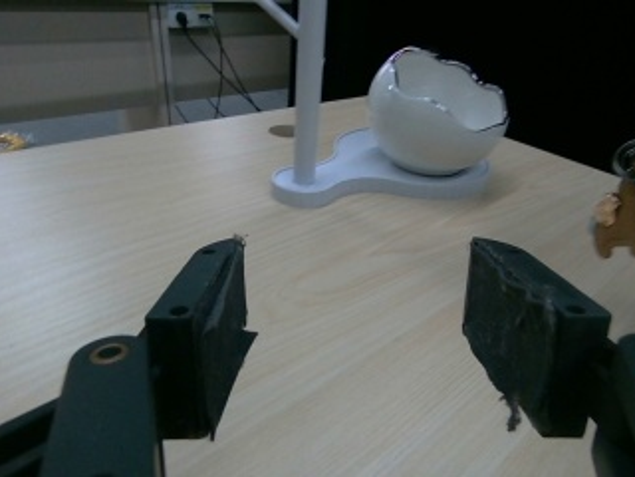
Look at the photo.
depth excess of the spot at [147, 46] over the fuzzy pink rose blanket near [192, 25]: no fuzzy pink rose blanket visible
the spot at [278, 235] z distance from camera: 33.8 cm
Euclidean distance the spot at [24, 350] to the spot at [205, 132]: 35.1 cm
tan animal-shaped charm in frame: 1
